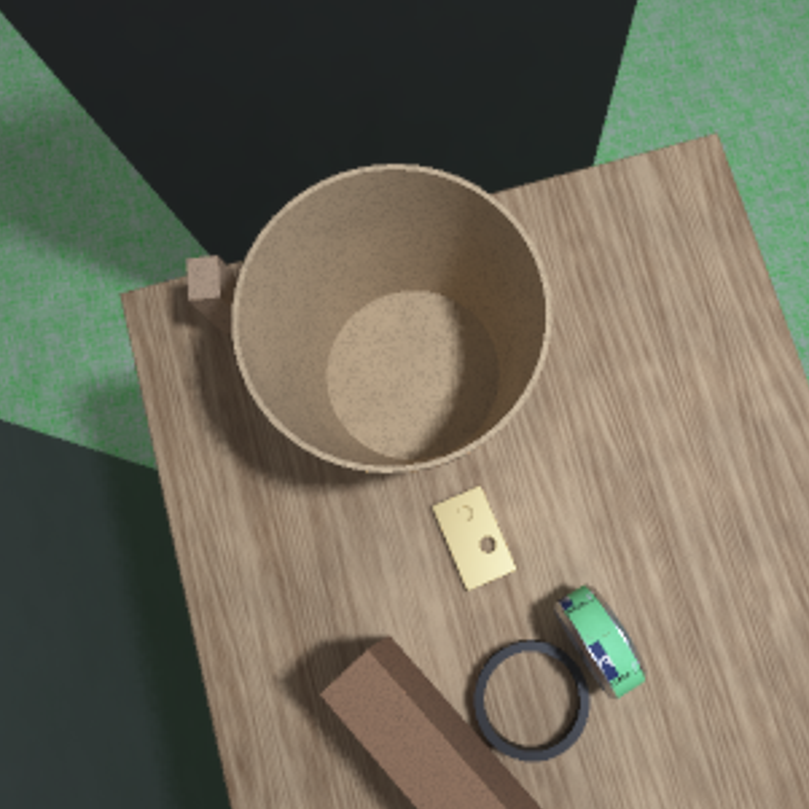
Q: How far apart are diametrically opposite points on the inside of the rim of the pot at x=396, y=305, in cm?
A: 20.7
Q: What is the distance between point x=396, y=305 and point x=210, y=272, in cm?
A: 16.5
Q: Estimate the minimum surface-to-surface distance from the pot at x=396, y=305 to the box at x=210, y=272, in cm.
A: 5.1
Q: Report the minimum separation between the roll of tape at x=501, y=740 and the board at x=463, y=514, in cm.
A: 5.2
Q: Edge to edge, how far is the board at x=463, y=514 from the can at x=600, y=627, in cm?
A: 4.5
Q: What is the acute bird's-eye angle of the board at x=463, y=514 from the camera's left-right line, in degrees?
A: 68
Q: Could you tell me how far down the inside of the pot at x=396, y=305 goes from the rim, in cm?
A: 17.9
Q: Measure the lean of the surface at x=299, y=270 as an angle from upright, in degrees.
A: 9
